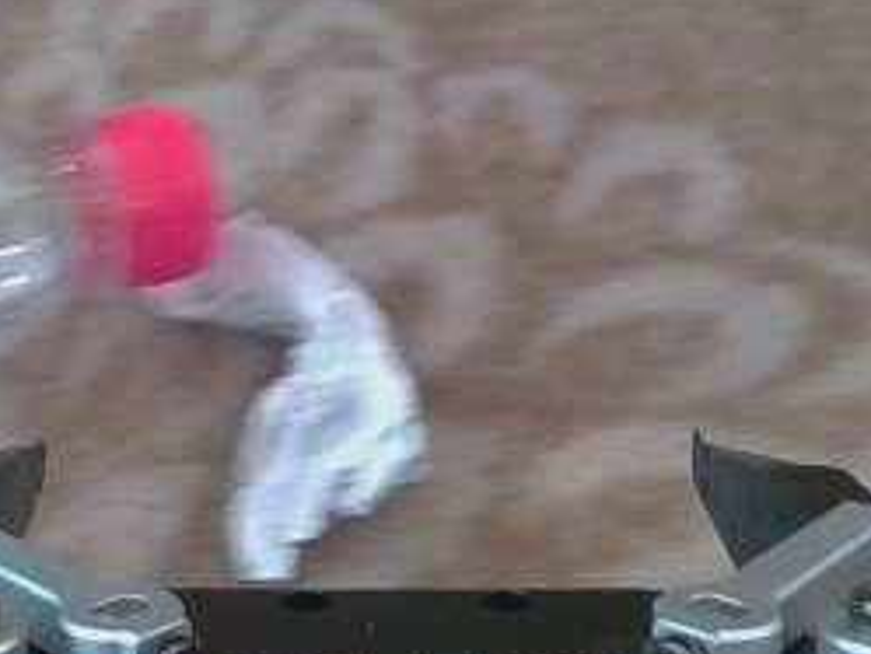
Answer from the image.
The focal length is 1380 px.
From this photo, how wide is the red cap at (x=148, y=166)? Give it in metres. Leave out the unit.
0.023
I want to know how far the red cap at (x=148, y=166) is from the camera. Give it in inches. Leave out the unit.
9.4
